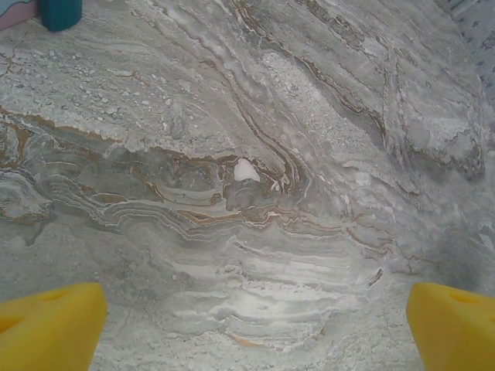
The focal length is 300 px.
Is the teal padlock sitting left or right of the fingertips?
Left.

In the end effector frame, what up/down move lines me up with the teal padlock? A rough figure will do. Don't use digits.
Up nine centimetres.

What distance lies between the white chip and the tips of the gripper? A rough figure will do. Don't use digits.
Fourteen centimetres.

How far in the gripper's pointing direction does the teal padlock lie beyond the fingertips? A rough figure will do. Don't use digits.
Thirteen centimetres.

